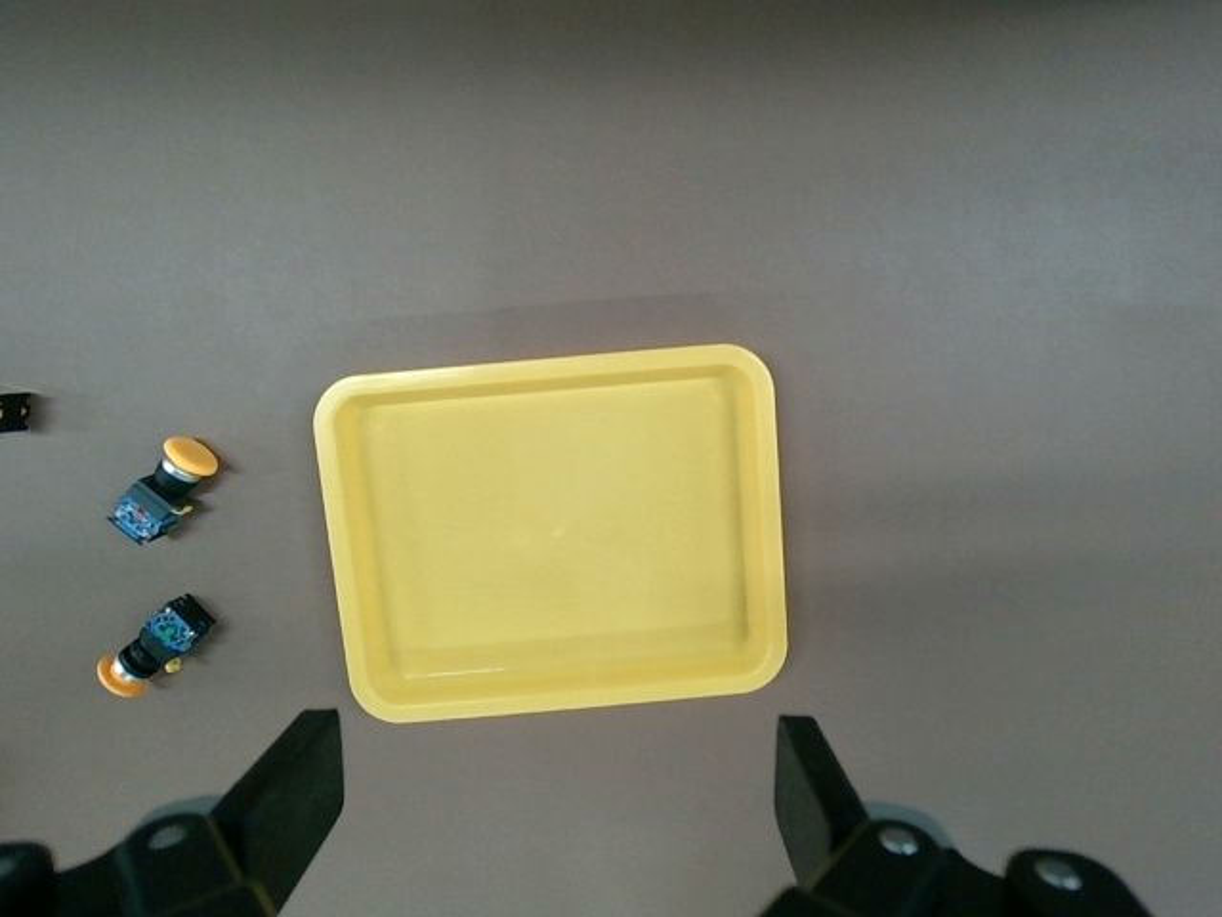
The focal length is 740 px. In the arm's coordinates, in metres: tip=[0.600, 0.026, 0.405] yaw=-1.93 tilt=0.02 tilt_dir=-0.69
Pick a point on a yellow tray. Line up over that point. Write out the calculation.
Yellow tray: pixel (554, 530)
Spot straight below the gripper: (593, 487)
Offset right in the picture ≈ -0.030 m
Offset up in the picture ≈ -0.033 m
Picture right, in the arm's axes = (cos(yaw), sin(yaw)) = (cos(-1.93), sin(-1.93)) = (-0.352, -0.936)
Picture up, in the arm's axes = (-sin(yaw), cos(yaw)) = (0.936, -0.352)
Move = offset right × picture right + offset up × picture up = -0.030 × (-0.352, -0.936) + (-0.033) × (0.936, -0.352) = (-0.020, 0.040) m
New position = tip + move = (0.600, 0.026) + (-0.020, 0.040) = (0.580, 0.066) m
Distance to move = √((-0.020)² + 0.040²) = 0.045 m
Lined up to begin with (within 0.02 m)? 0.045 ≥ 0.02, so no
